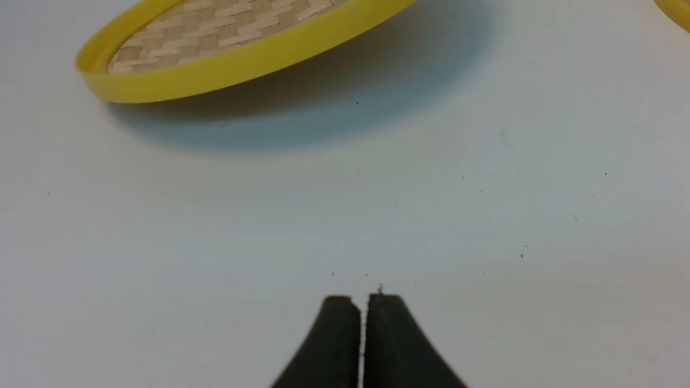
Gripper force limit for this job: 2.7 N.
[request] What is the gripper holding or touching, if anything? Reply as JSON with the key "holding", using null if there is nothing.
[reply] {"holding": null}
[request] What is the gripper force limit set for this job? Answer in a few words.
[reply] 2.7 N
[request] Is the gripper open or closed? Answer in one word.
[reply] Closed
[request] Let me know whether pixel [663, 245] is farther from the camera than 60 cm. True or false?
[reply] False.
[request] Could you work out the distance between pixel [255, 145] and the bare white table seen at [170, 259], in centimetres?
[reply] 9.0 cm.
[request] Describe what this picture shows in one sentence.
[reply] A dark gripper points over a pale, speckled surface, with a woven tan item with a yellow rim at the upper left and part of another yellow object at the top right corner.
